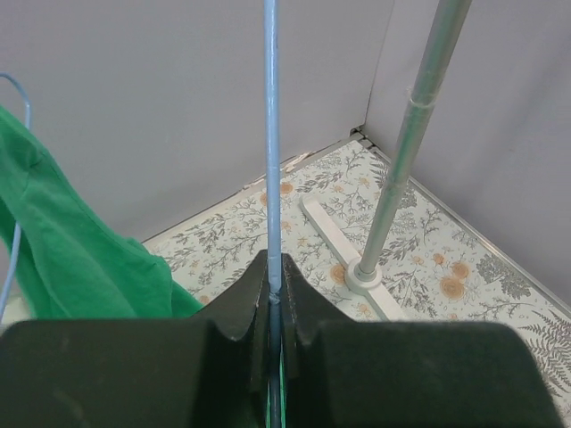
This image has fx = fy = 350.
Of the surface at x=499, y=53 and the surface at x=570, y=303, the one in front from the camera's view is the surface at x=499, y=53.
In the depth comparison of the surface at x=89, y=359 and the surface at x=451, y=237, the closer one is the surface at x=89, y=359.
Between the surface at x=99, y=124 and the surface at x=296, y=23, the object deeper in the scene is the surface at x=296, y=23.
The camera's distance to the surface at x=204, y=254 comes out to 613 mm.
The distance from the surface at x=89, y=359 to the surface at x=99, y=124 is 496 mm.
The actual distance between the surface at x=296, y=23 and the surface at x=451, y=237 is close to 452 mm.
